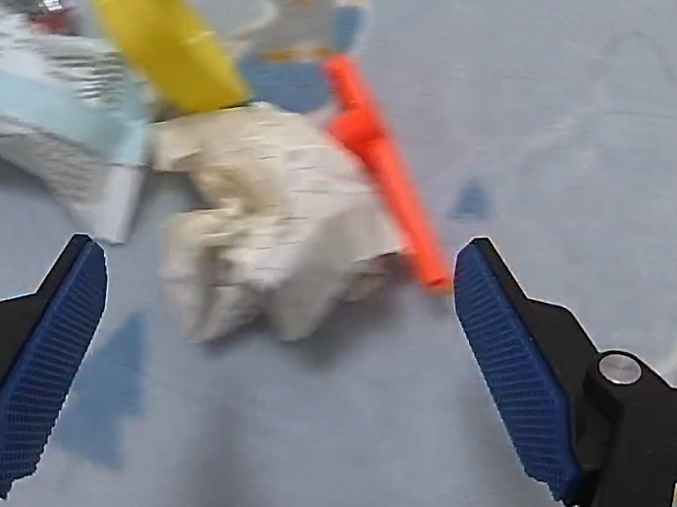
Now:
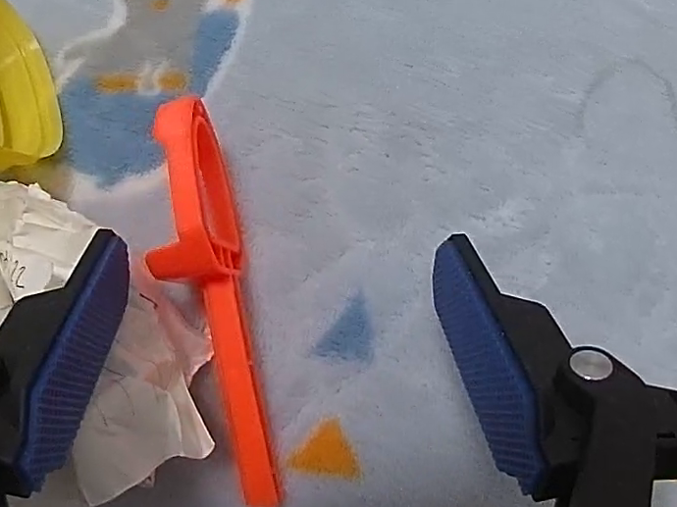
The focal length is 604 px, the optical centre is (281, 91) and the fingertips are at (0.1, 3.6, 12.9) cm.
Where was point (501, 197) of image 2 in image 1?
[557, 117]
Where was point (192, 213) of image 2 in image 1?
[358, 130]
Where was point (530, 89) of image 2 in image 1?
[568, 52]
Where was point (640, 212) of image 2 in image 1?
[650, 125]
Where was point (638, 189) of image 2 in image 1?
[647, 111]
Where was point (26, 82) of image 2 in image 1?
[211, 55]
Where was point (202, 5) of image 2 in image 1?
[333, 3]
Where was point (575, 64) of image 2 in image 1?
[596, 35]
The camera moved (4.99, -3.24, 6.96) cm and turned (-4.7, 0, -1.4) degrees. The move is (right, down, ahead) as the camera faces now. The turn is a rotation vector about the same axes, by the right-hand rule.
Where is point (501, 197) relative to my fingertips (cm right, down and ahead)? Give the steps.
Same point in image 1: (557, 117)
Lens distortion: large, but it has little effect on this depth
Corrected for the turn = (557, 117) rotated by (4.7, 0, 1.4) degrees = (557, 74)
Parallax in y = 74 - 197 = -123 px
Pixels from centre = 74 - 91 = -17 px
Depth = (focal length * move down - pixels from centre * move ahead) / parallax = (604 * (-3.24) - (-17) * 6.96) / (-123) = (-1956.96 - (-118.32)) / (-123) = -1838.64 / (-123) = 14.9 cm
Right of the camera ≈ 5.8 cm
Down from the camera ≈ 2.8 cm
From the fingertips = (right, down, depth) - fingertips = (5.8, 2.8, 14.9) - (0.1, 3.6, 12.9) = (5.7, -0.8, 2.0) cm
Is that point where the fingertips would close? no
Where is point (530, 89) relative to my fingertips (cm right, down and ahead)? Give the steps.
Same point in image 1: (568, 52)
Lens distortion: large, but it has little effect on this depth
Corrected for the turn = (568, 52) rotated by (4.7, 0, 1.4) degrees = (572, 9)
Parallax in y = 9 - 89 = -80 px
Pixels from centre = 9 - 91 = -82 px
Depth = (focal length * move down - pixels from centre * move ahead) / parallax = (604 * (-3.24) - (-82) * 6.96) / (-80) = (-1956.96 - (-570.72)) / (-80) = -1386.24 / (-80) = 17.3 cm
Right of the camera ≈ 7.6 cm
Down from the camera ≈ -0.1 cm
From the fingertips = (right, down, depth) - fingertips = (7.6, -0.1, 17.3) - (0.1, 3.6, 12.9) = (7.5, -3.7, 4.4) cm
Is that point where the fingertips would close? no
